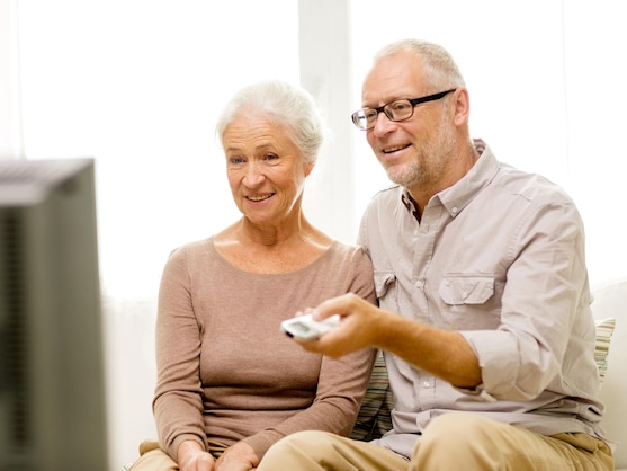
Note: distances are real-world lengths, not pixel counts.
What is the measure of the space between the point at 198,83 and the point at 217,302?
45.2 inches

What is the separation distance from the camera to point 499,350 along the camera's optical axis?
163 cm

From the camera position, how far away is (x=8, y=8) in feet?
9.96

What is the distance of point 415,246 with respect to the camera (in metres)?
1.99

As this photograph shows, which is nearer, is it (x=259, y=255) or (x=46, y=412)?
(x=46, y=412)

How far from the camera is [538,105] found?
291 cm

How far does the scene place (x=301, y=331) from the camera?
1.45 m

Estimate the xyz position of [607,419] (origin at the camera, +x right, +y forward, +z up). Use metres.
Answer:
(0.71, 2.25, -0.45)

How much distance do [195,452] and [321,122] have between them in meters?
0.81

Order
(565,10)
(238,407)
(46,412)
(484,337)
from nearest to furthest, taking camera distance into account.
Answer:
(46,412)
(484,337)
(238,407)
(565,10)

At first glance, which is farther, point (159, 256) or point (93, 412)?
point (159, 256)

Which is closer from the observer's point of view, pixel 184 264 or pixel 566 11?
pixel 184 264

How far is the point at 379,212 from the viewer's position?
7.10 feet

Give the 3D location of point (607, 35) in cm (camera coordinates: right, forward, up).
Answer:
(92, 290, 63)

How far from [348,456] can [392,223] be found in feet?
1.93

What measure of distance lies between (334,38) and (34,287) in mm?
2576

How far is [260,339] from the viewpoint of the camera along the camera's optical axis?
2042mm

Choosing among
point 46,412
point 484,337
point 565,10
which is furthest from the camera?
point 565,10

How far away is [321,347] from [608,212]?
167cm

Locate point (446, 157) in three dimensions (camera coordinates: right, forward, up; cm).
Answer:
(29, 201, 17)

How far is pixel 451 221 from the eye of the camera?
1970 millimetres

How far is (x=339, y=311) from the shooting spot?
1.52 metres

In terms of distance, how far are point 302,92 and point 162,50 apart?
3.33ft
